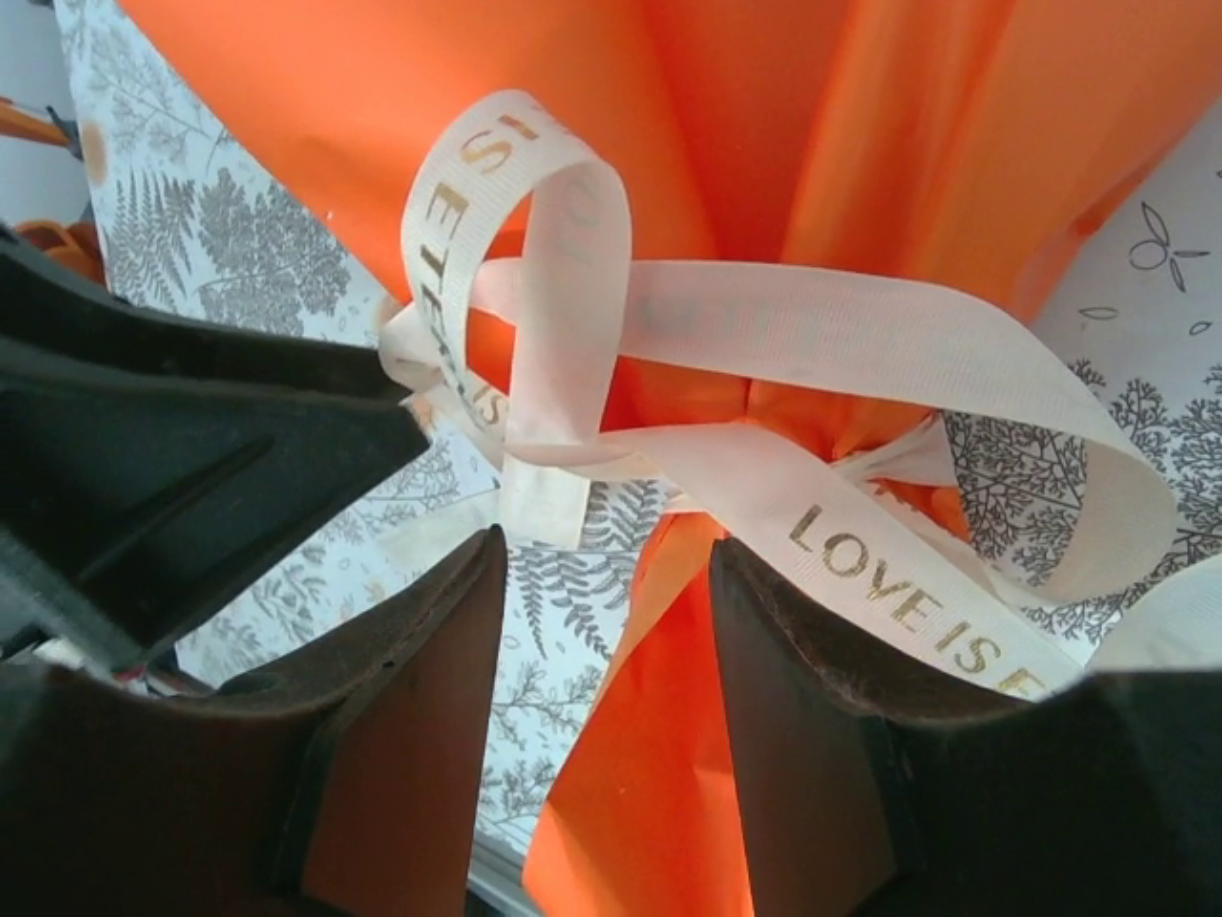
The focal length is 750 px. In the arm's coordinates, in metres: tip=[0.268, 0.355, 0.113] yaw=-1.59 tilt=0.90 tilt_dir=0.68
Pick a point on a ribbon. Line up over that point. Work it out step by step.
Ribbon: pixel (575, 392)
Where the gripper would land: (687, 518)
Error right in the image ≈ -0.019 m
Error up in the image ≈ 0.029 m
Image right, in the arm's axes = (cos(yaw), sin(yaw)) = (cos(-1.59), sin(-1.59)) = (-0.019, -1.000)
Image up, in the arm's axes = (-sin(yaw), cos(yaw)) = (1.000, -0.019)
Move = error right * image right + error up * image up = -0.019 * (-0.019, -1.000) + 0.029 * (1.000, -0.019) = (0.029, 0.018) m
Target = tip + move = (0.268, 0.355) + (0.029, 0.018) = (0.297, 0.373) m
Distance to move = sqrt(0.029^2 + 0.018^2) = 0.034 m
Lined up before the move (within 0.02 m)? 0.034 >= 0.02, so no
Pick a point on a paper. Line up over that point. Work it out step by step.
Paper: pixel (659, 767)
Where the gripper would land: (687, 518)
Error right in the image ≈ -0.012 m
Error up in the image ≈ -0.073 m
Image right, in the arm's axes = (cos(yaw), sin(yaw)) = (cos(-1.59), sin(-1.59)) = (-0.019, -1.000)
Image up, in the arm's axes = (-sin(yaw), cos(yaw)) = (1.000, -0.019)
Move = error right * image right + error up * image up = -0.012 * (-0.019, -1.000) + (-0.073) * (1.000, -0.019) = (-0.073, 0.013) m
Target = tip + move = (0.268, 0.355) + (-0.073, 0.013) = (0.195, 0.368) m
Distance to move = sqrt((-0.073)^2 + 0.013^2) = 0.074 m
Lined up before the move (within 0.02 m)? 0.074 >= 0.02, so no
